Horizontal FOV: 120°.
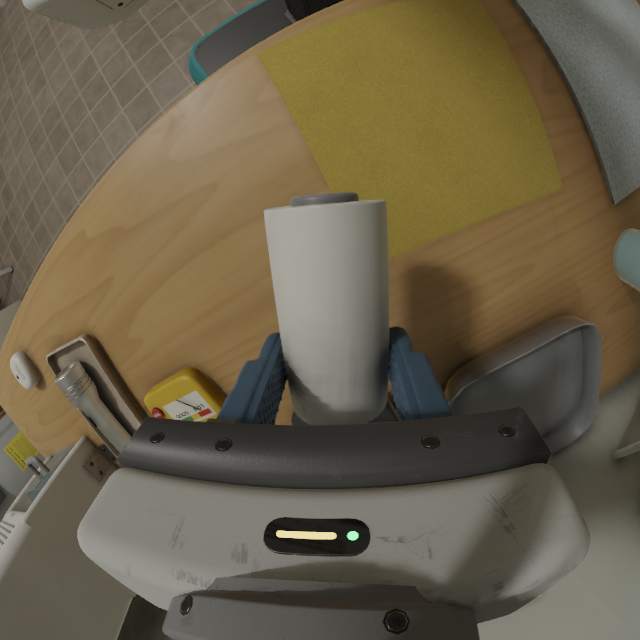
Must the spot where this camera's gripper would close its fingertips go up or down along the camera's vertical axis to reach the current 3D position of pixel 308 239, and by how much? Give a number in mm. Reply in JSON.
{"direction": "up", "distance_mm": 42}

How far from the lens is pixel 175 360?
29.8cm

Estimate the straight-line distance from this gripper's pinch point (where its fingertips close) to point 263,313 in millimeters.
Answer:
122

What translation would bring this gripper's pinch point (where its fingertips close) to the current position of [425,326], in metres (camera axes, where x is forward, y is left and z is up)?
(0.099, -0.085, 0.008)

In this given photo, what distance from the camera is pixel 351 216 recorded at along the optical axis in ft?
0.337

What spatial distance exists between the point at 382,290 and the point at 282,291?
0.132 ft

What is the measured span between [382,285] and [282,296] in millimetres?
41

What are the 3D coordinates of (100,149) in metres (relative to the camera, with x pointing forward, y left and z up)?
(0.959, 0.971, 0.754)

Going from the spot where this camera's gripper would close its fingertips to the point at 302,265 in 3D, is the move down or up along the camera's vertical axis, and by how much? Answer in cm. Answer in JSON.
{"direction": "up", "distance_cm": 3.4}

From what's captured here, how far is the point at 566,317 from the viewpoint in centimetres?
23.6

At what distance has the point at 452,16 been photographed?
0.143 meters

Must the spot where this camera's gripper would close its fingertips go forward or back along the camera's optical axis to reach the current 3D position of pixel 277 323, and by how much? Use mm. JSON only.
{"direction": "forward", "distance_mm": 108}

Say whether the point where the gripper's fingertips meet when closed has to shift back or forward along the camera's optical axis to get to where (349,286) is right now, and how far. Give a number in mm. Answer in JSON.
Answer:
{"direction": "back", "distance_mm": 51}

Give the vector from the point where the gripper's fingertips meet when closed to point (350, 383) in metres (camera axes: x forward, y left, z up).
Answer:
(-0.035, -0.004, -0.013)

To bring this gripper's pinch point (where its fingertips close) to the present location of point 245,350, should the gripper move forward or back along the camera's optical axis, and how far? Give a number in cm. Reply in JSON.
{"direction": "forward", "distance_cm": 12.2}

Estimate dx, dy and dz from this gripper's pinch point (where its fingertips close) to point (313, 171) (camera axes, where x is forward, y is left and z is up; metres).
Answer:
(0.051, 0.014, 0.127)

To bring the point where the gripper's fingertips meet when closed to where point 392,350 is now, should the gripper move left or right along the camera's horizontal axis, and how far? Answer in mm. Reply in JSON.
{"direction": "right", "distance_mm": 24}

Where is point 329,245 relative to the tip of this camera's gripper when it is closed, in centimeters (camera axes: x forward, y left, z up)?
(-5.8, 0.6, 4.0)

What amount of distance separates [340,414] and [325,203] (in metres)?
0.091

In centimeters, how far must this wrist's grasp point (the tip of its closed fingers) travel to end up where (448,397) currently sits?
16.3
